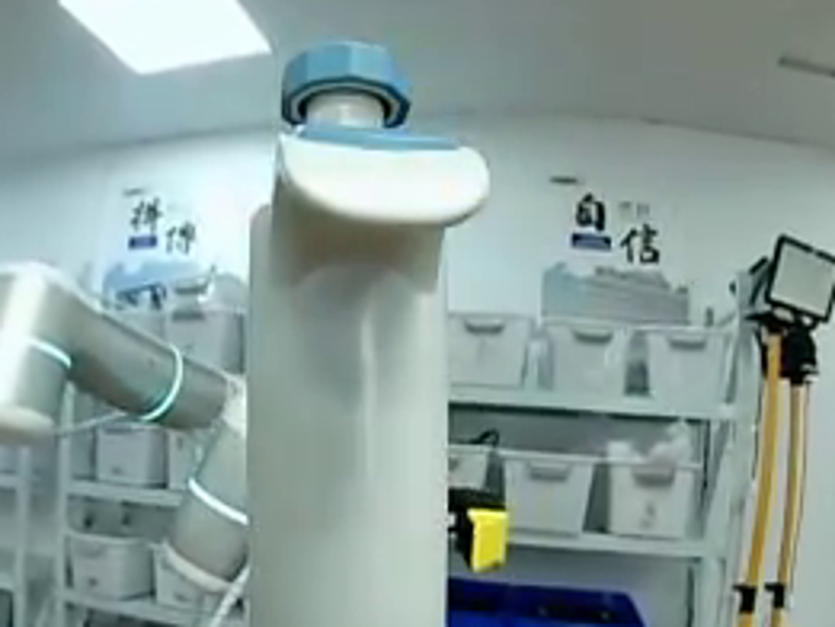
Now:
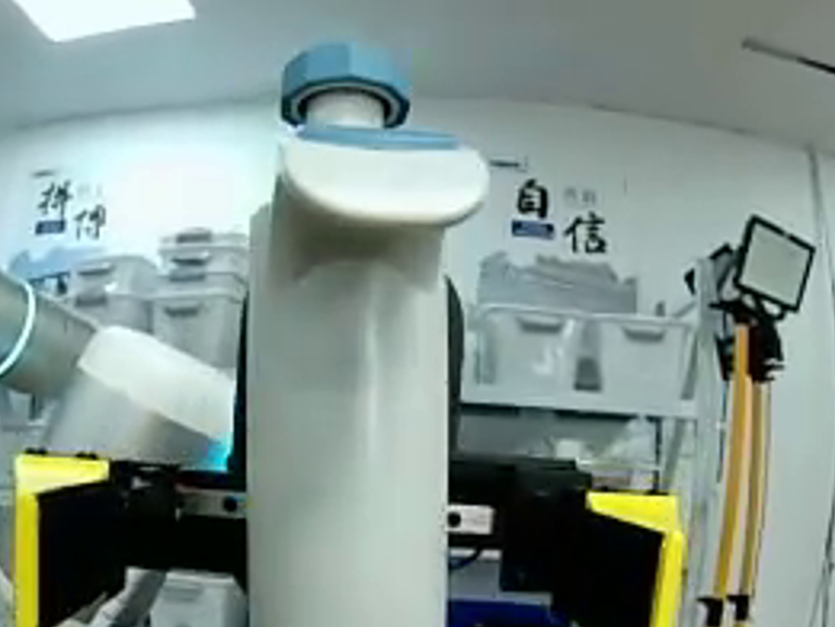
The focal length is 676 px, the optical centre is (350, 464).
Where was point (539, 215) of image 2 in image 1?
[596, 228]
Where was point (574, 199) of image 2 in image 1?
[628, 212]
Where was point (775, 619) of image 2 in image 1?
[813, 607]
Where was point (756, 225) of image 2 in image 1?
[785, 243]
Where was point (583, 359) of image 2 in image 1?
[633, 366]
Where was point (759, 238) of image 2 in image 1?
[788, 255]
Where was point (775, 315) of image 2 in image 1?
[808, 324]
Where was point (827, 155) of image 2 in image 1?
out of view
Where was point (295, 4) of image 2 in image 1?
[362, 38]
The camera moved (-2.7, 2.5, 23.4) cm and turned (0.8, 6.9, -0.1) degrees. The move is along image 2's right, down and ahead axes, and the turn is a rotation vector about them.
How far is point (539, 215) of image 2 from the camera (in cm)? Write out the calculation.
Same point in image 1: (596, 228)
Lens distortion: too large to triangulate
Depth ~ 232.6 cm
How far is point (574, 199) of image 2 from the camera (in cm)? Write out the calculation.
Same point in image 1: (628, 212)
Lens distortion: too large to triangulate
Depth ~ 231.1 cm
